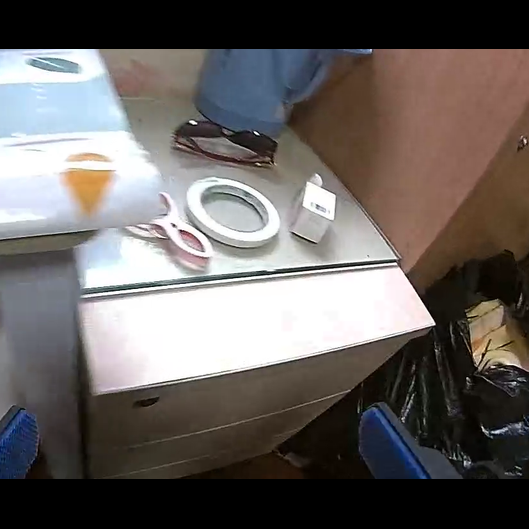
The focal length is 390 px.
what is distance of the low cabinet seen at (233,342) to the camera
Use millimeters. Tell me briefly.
330 mm from the camera.
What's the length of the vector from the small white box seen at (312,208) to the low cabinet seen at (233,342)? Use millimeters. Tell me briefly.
186 mm or so.
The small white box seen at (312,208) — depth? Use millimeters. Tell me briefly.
Close to 437 mm.
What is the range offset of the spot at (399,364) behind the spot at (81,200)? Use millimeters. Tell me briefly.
By about 422 mm.
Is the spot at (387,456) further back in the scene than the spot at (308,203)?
No
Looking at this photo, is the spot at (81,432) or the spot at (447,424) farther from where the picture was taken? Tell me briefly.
It's the spot at (447,424).
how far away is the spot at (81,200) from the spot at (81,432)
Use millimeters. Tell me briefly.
Somewhere around 328 mm.
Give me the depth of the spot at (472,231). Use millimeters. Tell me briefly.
Its depth is about 508 mm.
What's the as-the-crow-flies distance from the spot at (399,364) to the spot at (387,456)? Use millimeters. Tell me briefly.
532 mm or so.
